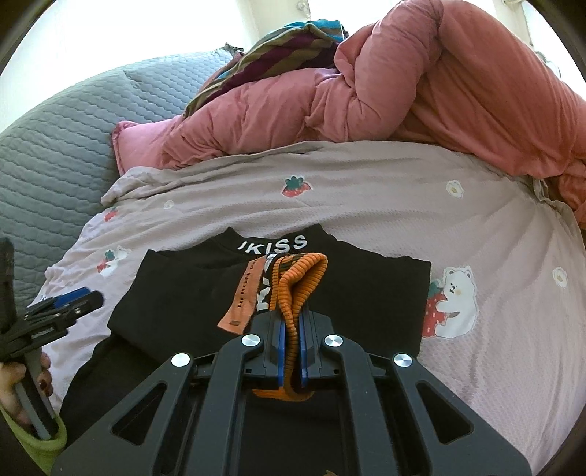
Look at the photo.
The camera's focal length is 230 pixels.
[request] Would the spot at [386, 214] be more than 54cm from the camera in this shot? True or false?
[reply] False.
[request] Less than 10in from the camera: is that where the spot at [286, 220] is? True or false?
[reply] False.
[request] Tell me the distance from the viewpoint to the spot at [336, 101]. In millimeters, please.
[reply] Roughly 376mm from the viewpoint.
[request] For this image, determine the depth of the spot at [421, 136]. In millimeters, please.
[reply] It's roughly 399mm from the lens.
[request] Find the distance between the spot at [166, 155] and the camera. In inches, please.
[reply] It's about 21.5in away.
